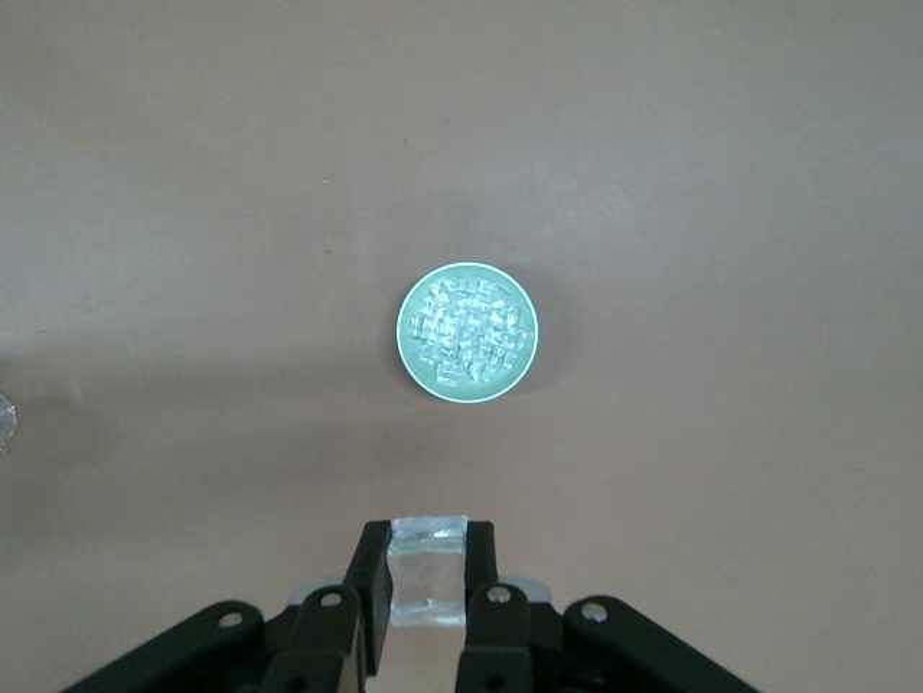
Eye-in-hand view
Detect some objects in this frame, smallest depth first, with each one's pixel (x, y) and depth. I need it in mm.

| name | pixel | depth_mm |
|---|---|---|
| clear plastic object | [426, 555] | 147 |
| light green bowl | [469, 391] | 558 |
| clear plastic object | [7, 412] | 604 |

